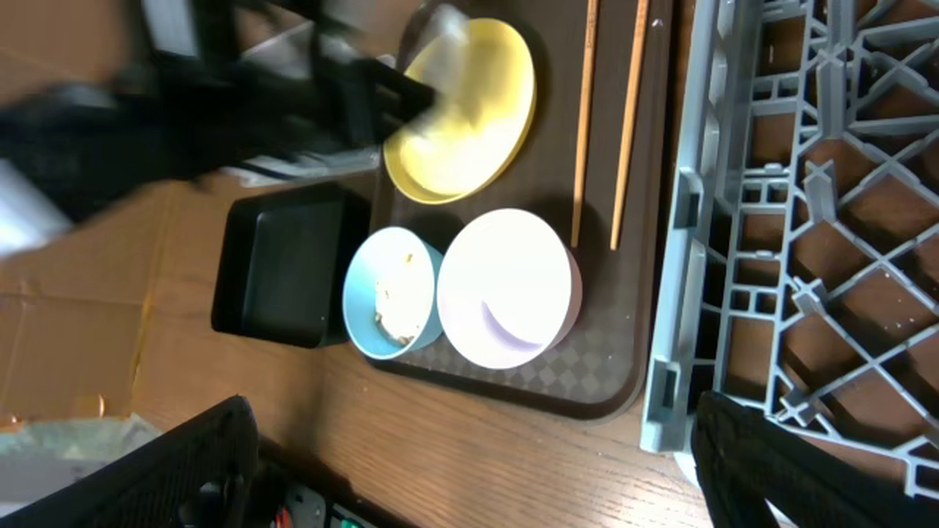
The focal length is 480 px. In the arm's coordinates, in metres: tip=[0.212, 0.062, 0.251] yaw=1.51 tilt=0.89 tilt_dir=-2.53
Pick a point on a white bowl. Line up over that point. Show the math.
White bowl: at (509, 286)
Where the gripper would land: (718, 394)
Error right in the image ≈ -0.148 m
Error up in the image ≈ 0.081 m
Image right, in the arm's axes = (cos(yaw), sin(yaw)) = (cos(1.51), sin(1.51)) = (0.061, 0.998)
Image up, in the arm's axes = (-sin(yaw), cos(yaw)) = (-0.998, 0.061)
Move = error right × image right + error up × image up = -0.148 × (0.061, 0.998) + 0.081 × (-0.998, 0.061) = (-0.090, -0.143) m
Goal = tip + move = (0.212, 0.062) + (-0.090, -0.143) = (0.122, -0.081) m
Distance to move = √((-0.090)² + (-0.143)²) = 0.169 m
Lined up before the move (within 0.02 m)? 0.169 ≥ 0.02, so no
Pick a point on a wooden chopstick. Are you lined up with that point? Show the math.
Wooden chopstick: at (640, 41)
Where the gripper would land: (718, 394)
Error right in the image ≈ -0.028 m
Error up in the image ≈ 0.258 m
Image right, in the arm's axes = (cos(yaw), sin(yaw)) = (cos(1.51), sin(1.51)) = (0.061, 0.998)
Image up, in the arm's axes = (-sin(yaw), cos(yaw)) = (-0.998, 0.061)
Move = error right × image right + error up × image up = -0.028 × (0.061, 0.998) + 0.258 × (-0.998, 0.061) = (-0.259, -0.012) m
Goal = tip + move = (0.212, 0.062) + (-0.259, -0.012) = (-0.047, 0.050) m
Distance to move = √((-0.259)² + (-0.012)²) = 0.259 m
Lined up (within 0.02 m)? 0.259 ≥ 0.02, so no
